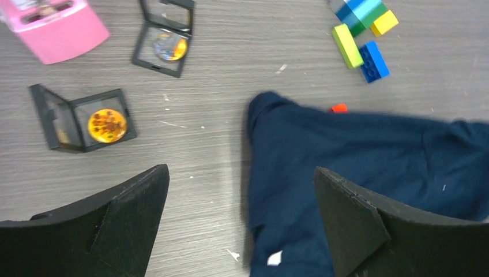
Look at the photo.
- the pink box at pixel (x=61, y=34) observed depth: 29.2 centimeters
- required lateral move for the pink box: left
